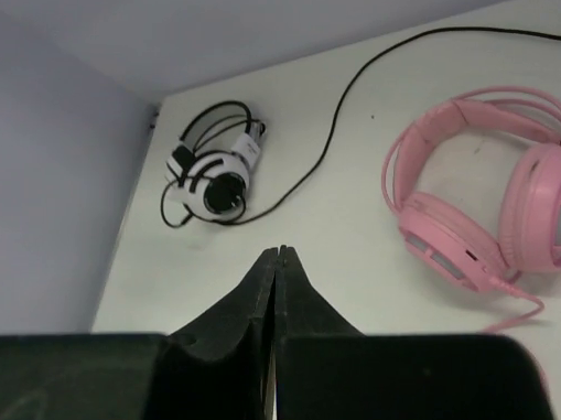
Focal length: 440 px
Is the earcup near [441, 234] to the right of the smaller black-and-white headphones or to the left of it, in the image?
Right.

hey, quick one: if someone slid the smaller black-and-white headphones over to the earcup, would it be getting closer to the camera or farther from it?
Closer.

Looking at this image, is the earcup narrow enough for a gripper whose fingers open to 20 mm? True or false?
False.

